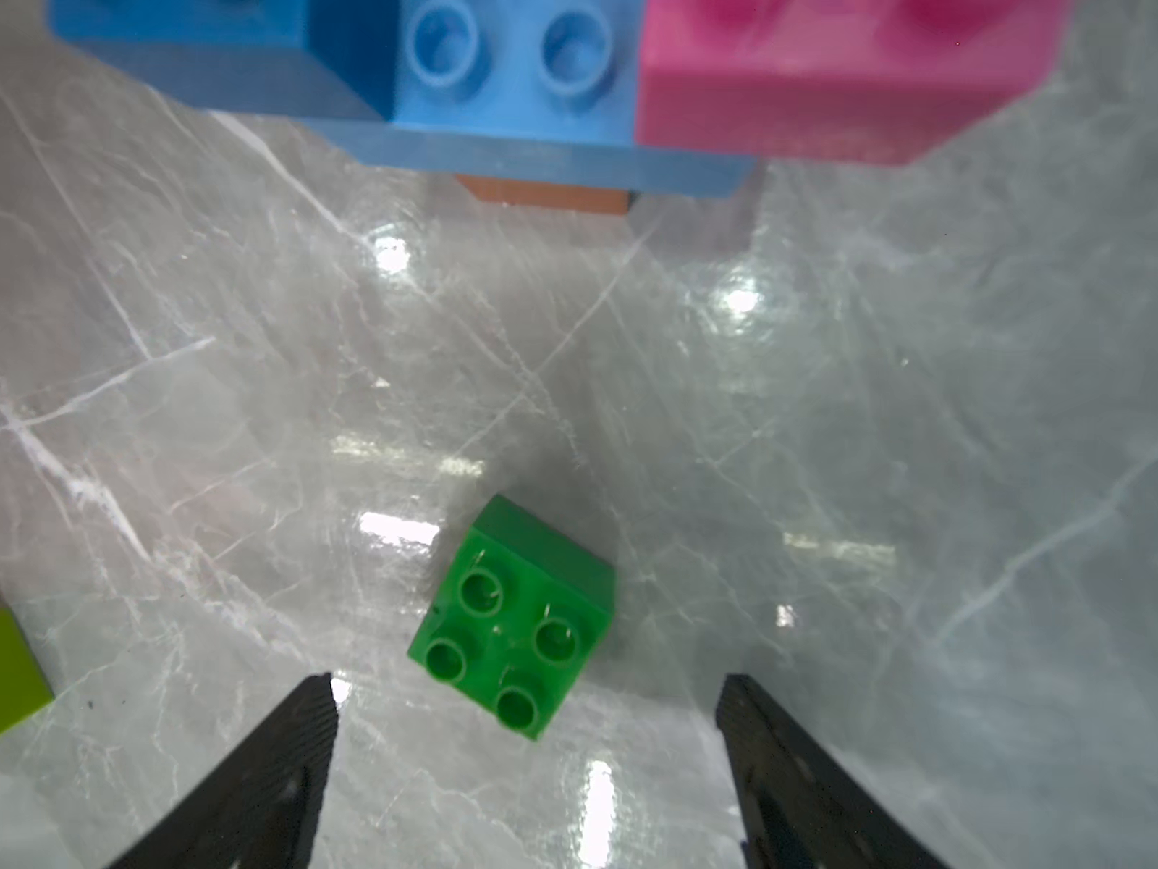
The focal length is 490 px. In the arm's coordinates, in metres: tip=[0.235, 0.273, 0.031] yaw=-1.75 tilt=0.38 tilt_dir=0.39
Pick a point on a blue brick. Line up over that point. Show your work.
Blue brick: pixel (299, 59)
Spot straight below the gripper: (531, 702)
Gap right in the image ~ -0.019 m
Gap up in the image ~ 0.092 m
Image right, in the arm's axes = (cos(yaw), sin(yaw)) = (cos(-1.75), sin(-1.75)) = (-0.178, -0.984)
Image up, in the arm's axes = (-sin(yaw), cos(yaw)) = (0.984, -0.178)
Move = gap right * image right + gap up * image up = -0.019 * (-0.178, -0.984) + 0.092 * (0.984, -0.178) = (0.094, 0.002) m
New position = tip + move = (0.235, 0.273) + (0.094, 0.002) = (0.329, 0.275) m
Length of the move = sqrt(0.094**2 + 0.002**2) = 0.094 m
Lined up to begin with (within 0.02 m)? 0.094 >= 0.02, so no
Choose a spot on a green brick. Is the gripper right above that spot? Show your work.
Green brick: pixel (521, 613)
Spot straight below the gripper: (531, 702)
Gap right in the image ~ -0.002 m
Gap up in the image ~ 0.016 m
Image right, in the arm's axes = (cos(yaw), sin(yaw)) = (cos(-1.75), sin(-1.75)) = (-0.178, -0.984)
Image up, in the arm's axes = (-sin(yaw), cos(yaw)) = (0.984, -0.178)
Move = gap right * image right + gap up * image up = -0.002 * (-0.178, -0.984) + 0.016 * (0.984, -0.178) = (0.016, -0.001) m
New position = tip + move = (0.235, 0.273) + (0.016, -0.001) = (0.251, 0.272) m
Length of the move = sqrt(0.016**2 + (-0.001)**2) = 0.016 m
Lined up (within 0.02 m)? 0.016 < 0.02, so yes
